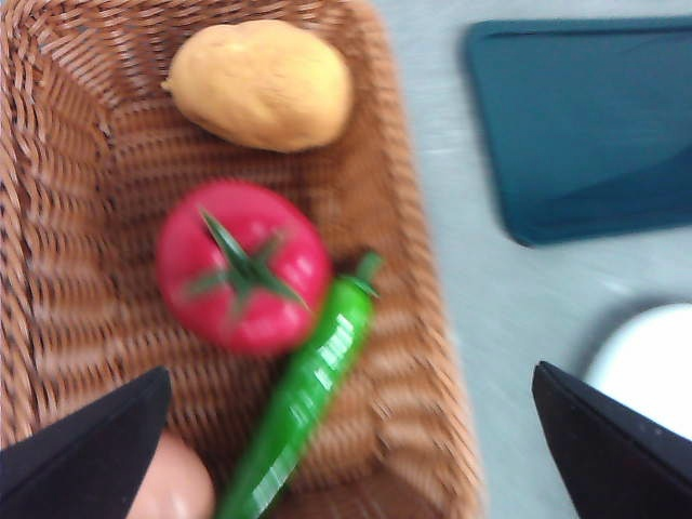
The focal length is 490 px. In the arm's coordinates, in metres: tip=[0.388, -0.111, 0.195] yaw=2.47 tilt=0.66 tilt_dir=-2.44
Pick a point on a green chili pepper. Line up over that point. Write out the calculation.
Green chili pepper: pixel (308, 395)
Where the gripper would land: (318, 392)
Offset right in the picture ≈ -0.005 m
Offset up in the picture ≈ -0.002 m
Picture right, in the arm's axes = (cos(yaw), sin(yaw)) = (cos(2.47), sin(2.47)) = (-0.783, 0.622)
Picture up, in the arm's axes = (-sin(yaw), cos(yaw)) = (-0.622, -0.783)
Move = offset right × picture right + offset up × picture up = -0.005 × (-0.783, 0.622) + (-0.002) × (-0.622, -0.783) = (0.005, -0.002) m
Target = tip + move = (0.388, -0.111) + (0.005, -0.002) = (0.393, -0.113) m
Length of the move = √(0.005² + (-0.002)²) = 0.005 m
Lined up to begin with (within 0.02 m)? 0.005 < 0.02, so yes
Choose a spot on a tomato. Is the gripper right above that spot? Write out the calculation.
Tomato: pixel (243, 267)
Where the gripper would land: (318, 392)
Offset right in the picture ≈ -0.037 m
Offset up in the picture ≈ 0.053 m
Picture right, in the arm's axes = (cos(yaw), sin(yaw)) = (cos(2.47), sin(2.47)) = (-0.783, 0.622)
Picture up, in the arm's axes = (-sin(yaw), cos(yaw)) = (-0.622, -0.783)
Move = offset right × picture right + offset up × picture up = -0.037 × (-0.783, 0.622) + 0.053 × (-0.622, -0.783) = (-0.004, -0.065) m
Target = tip + move = (0.388, -0.111) + (-0.004, -0.065) = (0.384, -0.176) m
Length of the move = √((-0.004)² + (-0.065)²) = 0.065 m
Lined up (within 0.02 m)? 0.065 ≥ 0.02, so no
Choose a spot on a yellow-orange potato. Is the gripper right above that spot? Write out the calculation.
Yellow-orange potato: pixel (262, 82)
Where the gripper would land: (318, 392)
Offset right in the picture ≈ -0.032 m
Offset up in the picture ≈ 0.147 m
Picture right, in the arm's axes = (cos(yaw), sin(yaw)) = (cos(2.47), sin(2.47)) = (-0.783, 0.622)
Picture up, in the arm's axes = (-sin(yaw), cos(yaw)) = (-0.622, -0.783)
Move = offset right × picture right + offset up × picture up = -0.032 × (-0.783, 0.622) + 0.147 × (-0.622, -0.783) = (-0.066, -0.135) m
Target = tip + move = (0.388, -0.111) + (-0.066, -0.135) = (0.322, -0.246) m
Length of the move = √((-0.066)² + (-0.135)²) = 0.150 m
Lined up (within 0.02 m)? 0.150 ≥ 0.02, so no
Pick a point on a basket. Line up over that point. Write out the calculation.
Basket: pixel (76, 207)
Where the gripper would land: (318, 392)
Offset right in the picture ≈ -0.125 m
Offset up in the picture ≈ 0.093 m
Picture right, in the arm's axes = (cos(yaw), sin(yaw)) = (cos(2.47), sin(2.47)) = (-0.783, 0.622)
Picture up, in the arm's axes = (-sin(yaw), cos(yaw)) = (-0.622, -0.783)
Move = offset right × picture right + offset up × picture up = -0.125 × (-0.783, 0.622) + 0.093 × (-0.622, -0.783) = (0.040, -0.151) m
Target = tip + move = (0.388, -0.111) + (0.040, -0.151) = (0.428, -0.262) m
Length of the move = √(0.040² + (-0.151)²) = 0.156 m
Lined up to begin with (within 0.02 m)? 0.156 ≥ 0.02, so no
